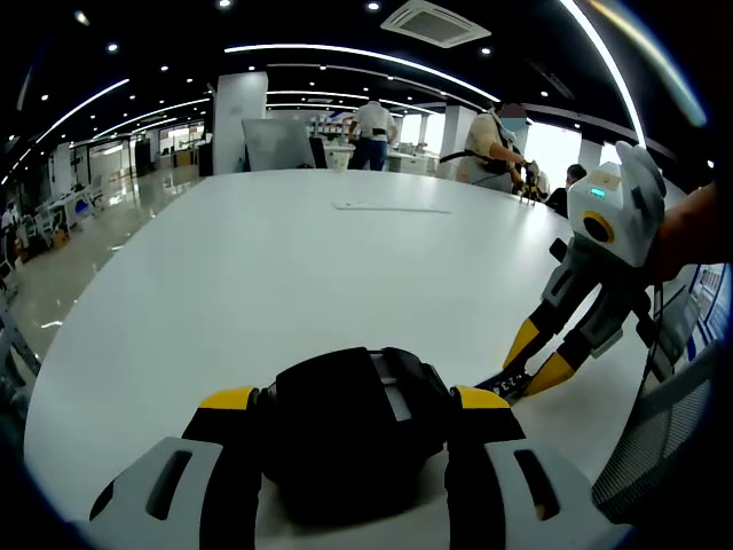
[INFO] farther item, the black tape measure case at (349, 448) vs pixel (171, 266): Pixel (171, 266).
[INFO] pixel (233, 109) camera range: 270.5 cm.
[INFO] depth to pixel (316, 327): 21.7 cm.
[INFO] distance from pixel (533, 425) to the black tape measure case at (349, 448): 17.1 cm.
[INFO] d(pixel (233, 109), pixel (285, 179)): 349.6 cm.
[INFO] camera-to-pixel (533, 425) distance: 13.5 cm.
